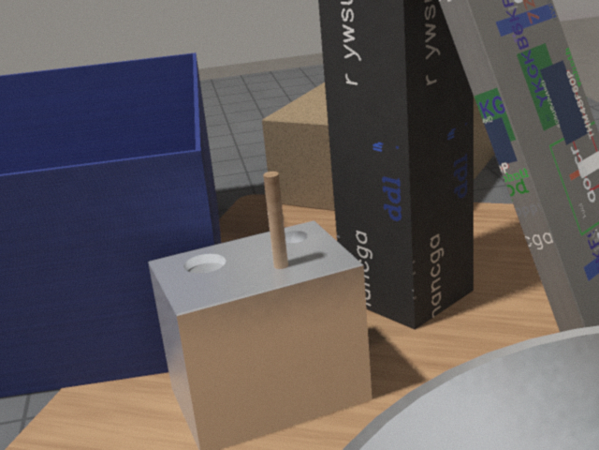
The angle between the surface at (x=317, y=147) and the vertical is 0 degrees.
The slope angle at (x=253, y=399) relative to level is 90 degrees.
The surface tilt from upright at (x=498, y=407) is 22 degrees.
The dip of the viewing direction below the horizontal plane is 24 degrees.
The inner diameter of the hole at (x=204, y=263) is 1.7 cm.
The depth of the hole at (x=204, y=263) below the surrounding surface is 0.4 cm.
